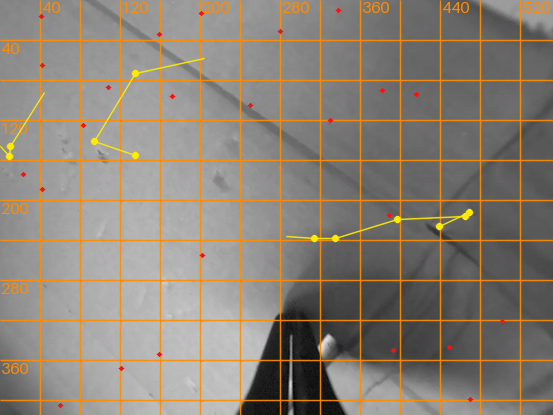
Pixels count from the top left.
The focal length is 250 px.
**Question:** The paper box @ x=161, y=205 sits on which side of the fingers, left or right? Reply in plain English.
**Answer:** Left, I think.

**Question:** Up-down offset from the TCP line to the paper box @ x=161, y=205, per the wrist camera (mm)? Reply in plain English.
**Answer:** 28 mm up relative to the gripper axis.

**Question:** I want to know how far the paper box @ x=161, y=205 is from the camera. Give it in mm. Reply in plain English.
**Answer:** 114 mm or so.

